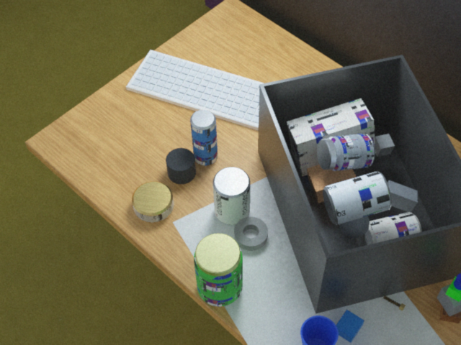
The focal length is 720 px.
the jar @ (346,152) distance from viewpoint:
138 centimetres
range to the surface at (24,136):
270 centimetres
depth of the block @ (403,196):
140 centimetres
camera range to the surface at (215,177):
142 centimetres
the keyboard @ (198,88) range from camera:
168 centimetres
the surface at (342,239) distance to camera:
145 centimetres
